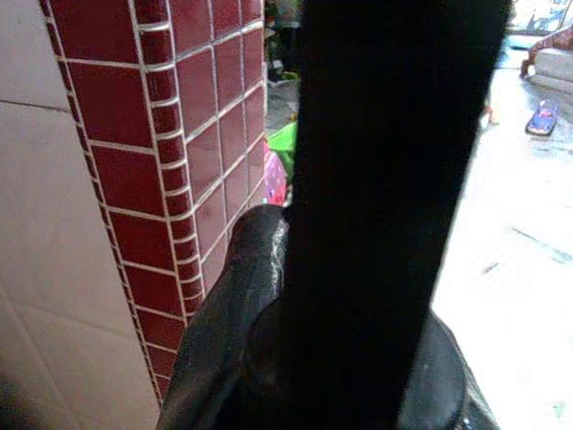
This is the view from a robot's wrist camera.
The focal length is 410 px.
Give me the direct distance from the spot at pixel (77, 391) to the spot at pixel (450, 194). Report lengths in inches. Just the number.
24.4
What's the camera depth reading for the spot at pixel (30, 309) in inches? Just the number.
17.4
Report the depth value at the spot at pixel (571, 268). Report lengths in inches. Just the number.
49.5
